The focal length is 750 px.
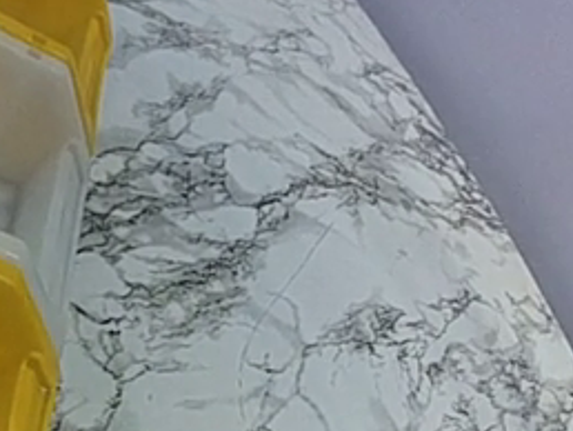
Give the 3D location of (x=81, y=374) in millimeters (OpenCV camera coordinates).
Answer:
(-95, 74, 333)

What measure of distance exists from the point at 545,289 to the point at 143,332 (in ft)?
1.94

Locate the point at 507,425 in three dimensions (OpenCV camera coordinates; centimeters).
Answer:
(18.3, 16.6, 57.7)

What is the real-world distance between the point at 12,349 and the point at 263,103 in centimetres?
37.4

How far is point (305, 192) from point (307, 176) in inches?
0.82

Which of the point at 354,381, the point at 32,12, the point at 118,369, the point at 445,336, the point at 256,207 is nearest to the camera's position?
the point at 118,369

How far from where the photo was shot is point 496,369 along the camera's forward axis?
61.5cm

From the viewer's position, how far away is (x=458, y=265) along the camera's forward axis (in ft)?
2.21

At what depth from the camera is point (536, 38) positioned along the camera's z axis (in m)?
0.84

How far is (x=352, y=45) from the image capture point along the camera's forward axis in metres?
0.82

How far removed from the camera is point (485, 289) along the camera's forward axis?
0.69 meters

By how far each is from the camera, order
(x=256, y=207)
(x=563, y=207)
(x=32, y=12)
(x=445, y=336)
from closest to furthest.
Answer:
(x=32, y=12) → (x=256, y=207) → (x=445, y=336) → (x=563, y=207)

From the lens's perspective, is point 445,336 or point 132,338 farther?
point 445,336

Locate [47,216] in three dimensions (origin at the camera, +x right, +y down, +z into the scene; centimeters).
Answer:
(-10.5, 0.0, 31.8)

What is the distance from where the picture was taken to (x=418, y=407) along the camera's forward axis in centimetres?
50.3

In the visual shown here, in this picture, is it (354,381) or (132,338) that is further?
(354,381)

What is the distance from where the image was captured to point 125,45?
51.8 cm

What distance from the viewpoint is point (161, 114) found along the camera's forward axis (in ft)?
1.63

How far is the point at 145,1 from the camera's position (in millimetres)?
574

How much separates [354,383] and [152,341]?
0.499 ft

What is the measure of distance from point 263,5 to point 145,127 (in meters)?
0.29

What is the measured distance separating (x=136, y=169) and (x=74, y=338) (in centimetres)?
13.4
